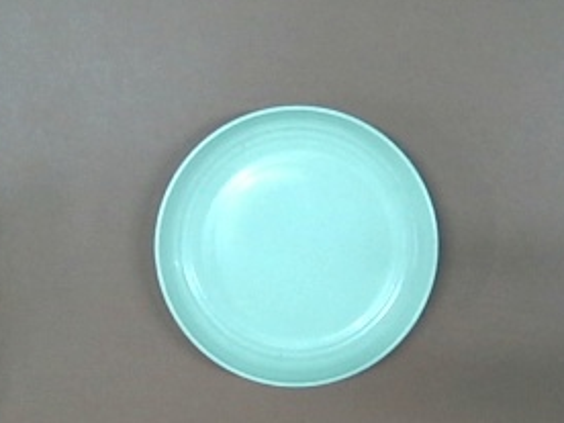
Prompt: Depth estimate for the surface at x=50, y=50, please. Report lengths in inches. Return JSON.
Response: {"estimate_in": 22.5}

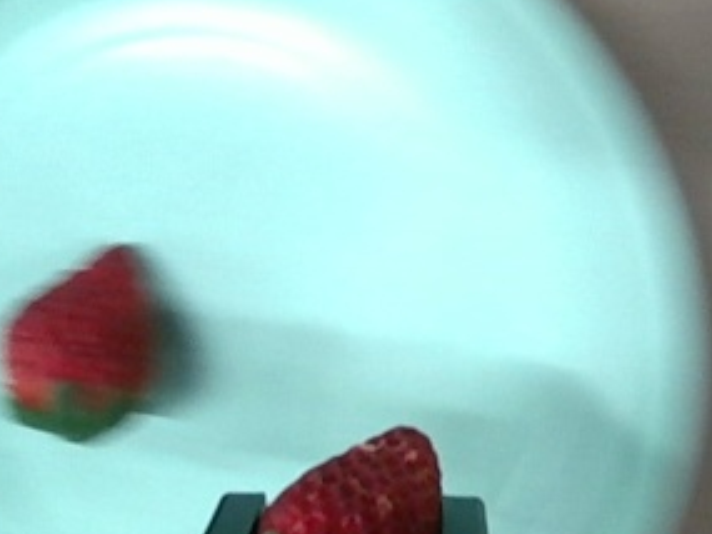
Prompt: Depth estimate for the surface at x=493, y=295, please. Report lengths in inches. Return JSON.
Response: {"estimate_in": 7.6}

